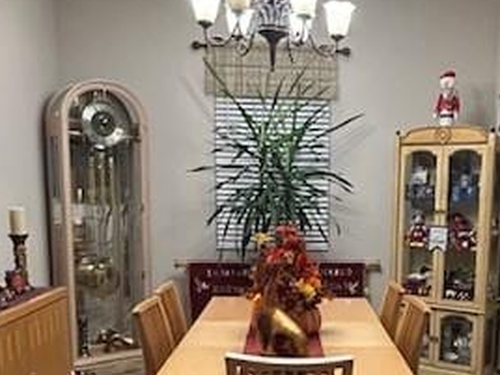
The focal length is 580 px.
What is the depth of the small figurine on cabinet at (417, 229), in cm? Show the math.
Endpoints: (420, 211), (416, 247)
Real span ≈ 25.6 cm
Apparent span = sqrt((420 - 416)^2 + (247 - 211)^2) = 36 px
Depth = focal length * real span / apparent span = 580 * 25.6 / 36 = 412.4 cm
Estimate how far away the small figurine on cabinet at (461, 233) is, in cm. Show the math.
Endpoints: (461, 212), (461, 250)
Real span ≈ 25.6 cm
Apparent span = 250 - 212 = 38 px
Depth = focal length * real span / apparent span = 580 * 25.6 / 38 = 390.7 cm
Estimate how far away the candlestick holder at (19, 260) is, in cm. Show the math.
Endpoints: (15, 233), (18, 294)
Real span ≈ 32.1 cm
Apparent span = sqrt((18 - 15)^2 + (294 - 233)^2) = 61 px
Depth = focal length * real span / apparent span = 580 * 32.1 / 61 = 305.2 cm
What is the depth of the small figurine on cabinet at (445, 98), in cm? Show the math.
Endpoints: (454, 70), (444, 125)
Real span ≈ 37.3 cm
Apparent span = sqrt((454 - 444)^2 + (125 - 70)^2) = 56 px
Depth = focal length * real span / apparent span = 580 * 37.3 / 56 = 386.3 cm
